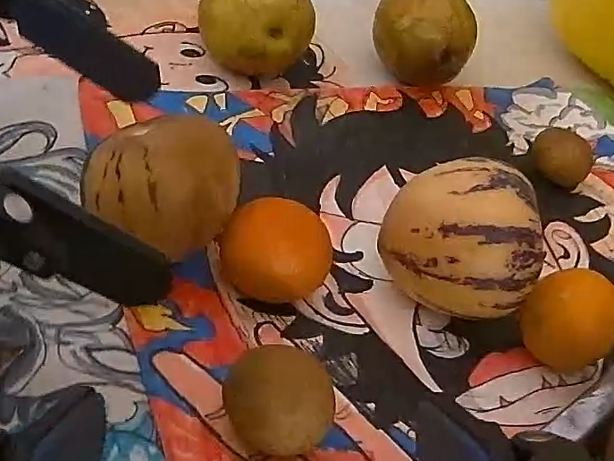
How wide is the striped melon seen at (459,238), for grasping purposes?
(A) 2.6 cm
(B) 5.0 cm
(B) 5.0 cm
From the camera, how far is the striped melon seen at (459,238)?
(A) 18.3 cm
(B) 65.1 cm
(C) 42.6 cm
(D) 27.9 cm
(A) 18.3 cm
